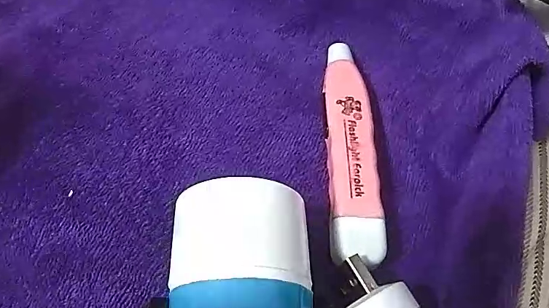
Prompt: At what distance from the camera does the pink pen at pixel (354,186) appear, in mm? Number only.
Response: 133

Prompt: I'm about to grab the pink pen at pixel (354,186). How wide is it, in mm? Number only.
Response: 16

